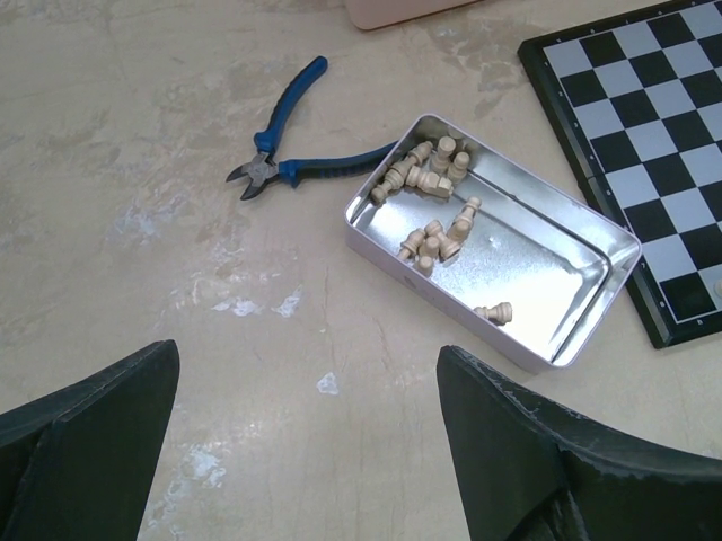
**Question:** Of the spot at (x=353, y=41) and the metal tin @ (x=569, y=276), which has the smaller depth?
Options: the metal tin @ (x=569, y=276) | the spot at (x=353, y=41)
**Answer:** the metal tin @ (x=569, y=276)

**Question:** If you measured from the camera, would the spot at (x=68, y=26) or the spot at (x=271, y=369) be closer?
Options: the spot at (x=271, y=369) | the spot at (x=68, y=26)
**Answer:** the spot at (x=271, y=369)

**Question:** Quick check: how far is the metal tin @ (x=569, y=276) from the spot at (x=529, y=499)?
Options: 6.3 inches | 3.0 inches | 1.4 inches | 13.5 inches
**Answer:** 13.5 inches

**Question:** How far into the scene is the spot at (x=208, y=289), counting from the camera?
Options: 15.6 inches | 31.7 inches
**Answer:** 15.6 inches

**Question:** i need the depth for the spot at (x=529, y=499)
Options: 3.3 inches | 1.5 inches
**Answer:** 3.3 inches

